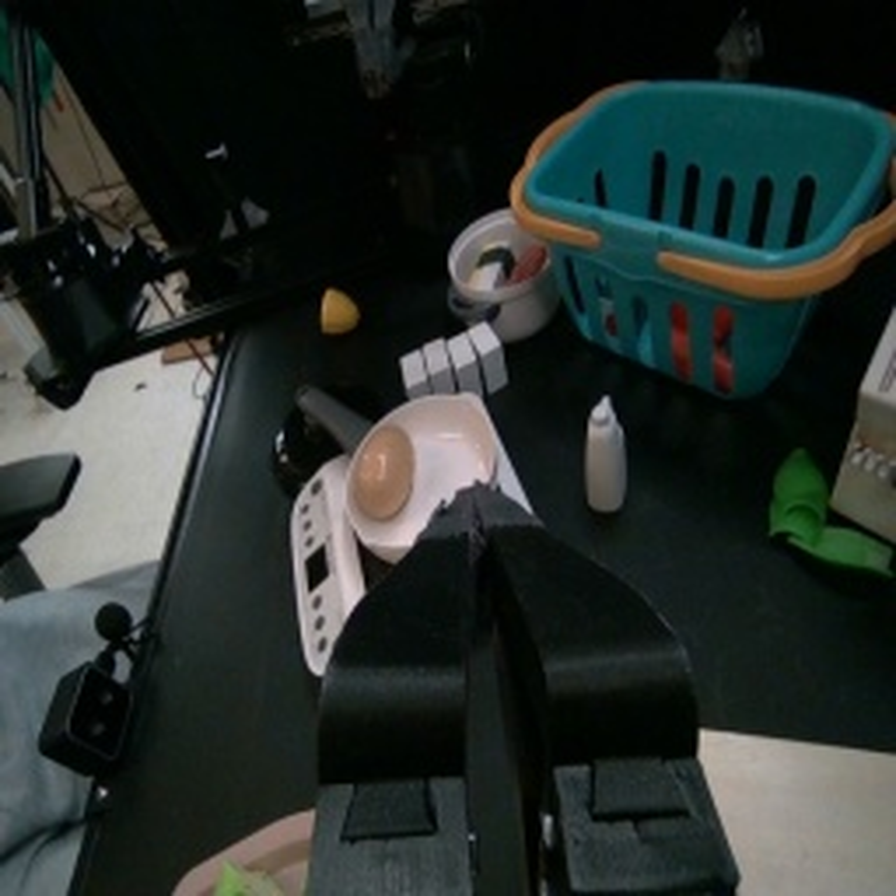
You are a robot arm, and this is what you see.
the tape roll compared to the white kitchen scale, nearer: white kitchen scale
the egg grip opening (cm): 5
camera-to-white bottle distance (cm): 38
the egg depth from viewpoint (cm): 39
